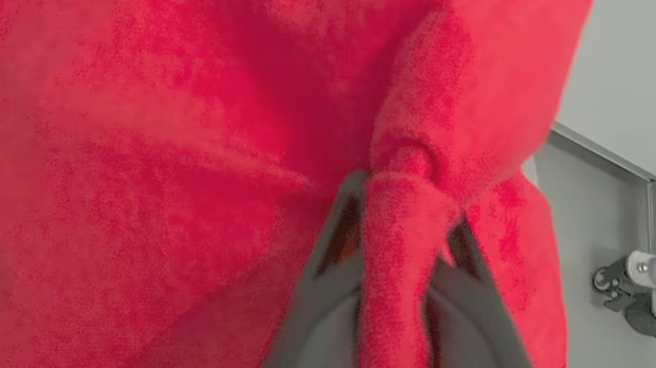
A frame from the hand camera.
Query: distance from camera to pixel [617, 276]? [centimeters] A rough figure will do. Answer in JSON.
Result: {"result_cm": 69}
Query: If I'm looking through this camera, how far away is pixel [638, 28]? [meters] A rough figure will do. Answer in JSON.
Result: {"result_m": 0.57}
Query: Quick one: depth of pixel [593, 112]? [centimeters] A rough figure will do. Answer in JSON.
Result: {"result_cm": 73}
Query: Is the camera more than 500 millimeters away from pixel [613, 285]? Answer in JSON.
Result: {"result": true}
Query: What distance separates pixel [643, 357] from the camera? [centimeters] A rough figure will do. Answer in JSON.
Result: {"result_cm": 72}
